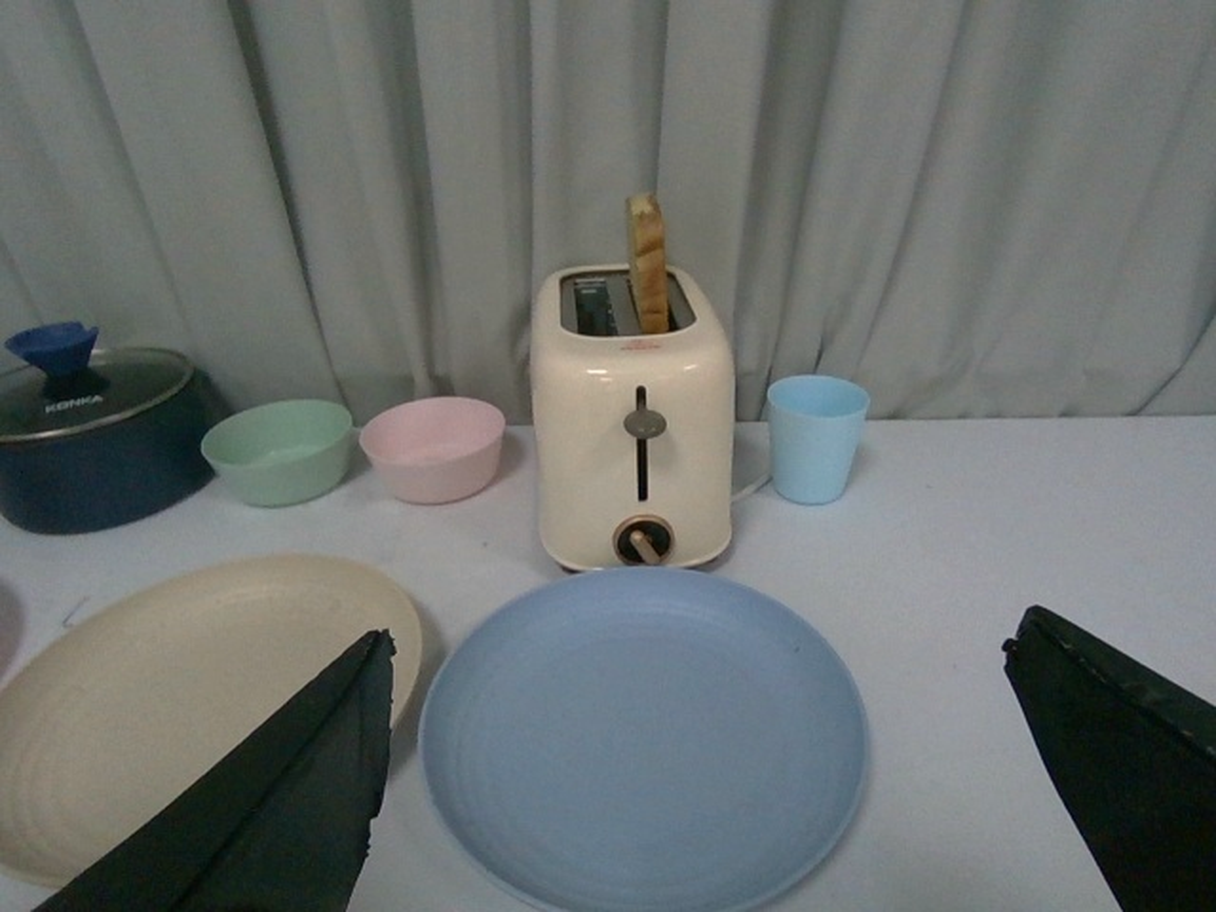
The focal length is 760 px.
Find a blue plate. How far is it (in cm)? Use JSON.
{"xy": [643, 736], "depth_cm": 39.7}
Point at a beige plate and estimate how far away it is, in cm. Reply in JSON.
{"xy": [133, 703], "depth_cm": 42.0}
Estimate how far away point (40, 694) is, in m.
0.41
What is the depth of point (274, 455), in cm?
65.9
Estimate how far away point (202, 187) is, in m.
0.57
